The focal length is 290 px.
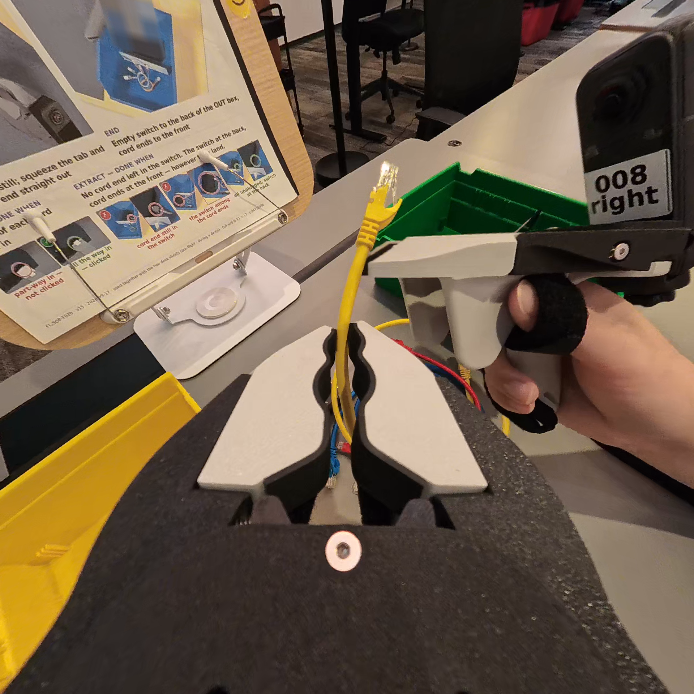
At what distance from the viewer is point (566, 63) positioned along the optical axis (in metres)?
1.016

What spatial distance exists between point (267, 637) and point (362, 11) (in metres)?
3.238

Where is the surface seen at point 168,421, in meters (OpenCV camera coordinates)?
(-0.183, 0.076, 0.297)

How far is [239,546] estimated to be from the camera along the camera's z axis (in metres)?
0.049

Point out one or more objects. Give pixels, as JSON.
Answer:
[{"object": "yellow cord", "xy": [347, 300]}]

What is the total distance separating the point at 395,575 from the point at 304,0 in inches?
237.19

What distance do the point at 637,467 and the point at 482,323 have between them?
30.4cm

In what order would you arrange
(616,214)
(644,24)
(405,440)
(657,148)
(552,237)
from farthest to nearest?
1. (644,24)
2. (616,214)
3. (657,148)
4. (552,237)
5. (405,440)

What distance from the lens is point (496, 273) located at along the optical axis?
11.3 centimetres

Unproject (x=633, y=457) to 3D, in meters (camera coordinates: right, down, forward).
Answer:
(0.280, 0.108, 0.285)

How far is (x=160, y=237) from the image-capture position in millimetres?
276

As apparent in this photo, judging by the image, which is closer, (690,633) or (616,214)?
(616,214)

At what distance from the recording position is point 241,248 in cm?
31.1

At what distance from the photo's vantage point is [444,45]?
3.345 ft

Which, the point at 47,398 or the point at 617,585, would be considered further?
the point at 47,398

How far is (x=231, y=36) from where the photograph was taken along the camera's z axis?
10.49 inches

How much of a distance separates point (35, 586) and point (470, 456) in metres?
0.398

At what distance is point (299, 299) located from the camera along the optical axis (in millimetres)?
454
